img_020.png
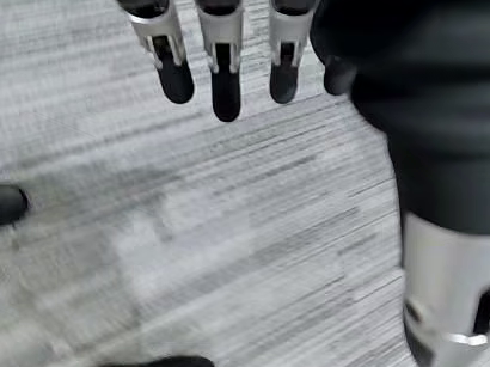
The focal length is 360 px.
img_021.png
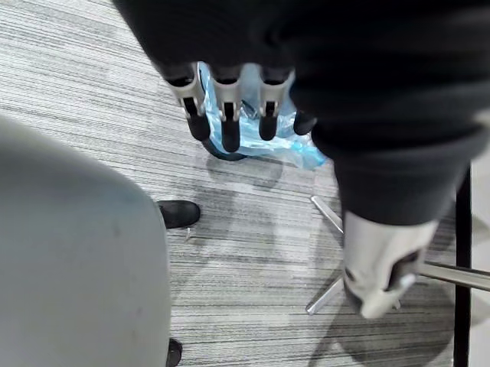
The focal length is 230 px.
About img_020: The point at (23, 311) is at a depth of 48.3 cm.
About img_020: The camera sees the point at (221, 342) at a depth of 55.5 cm.
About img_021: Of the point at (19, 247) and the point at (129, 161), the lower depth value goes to the point at (19, 247).
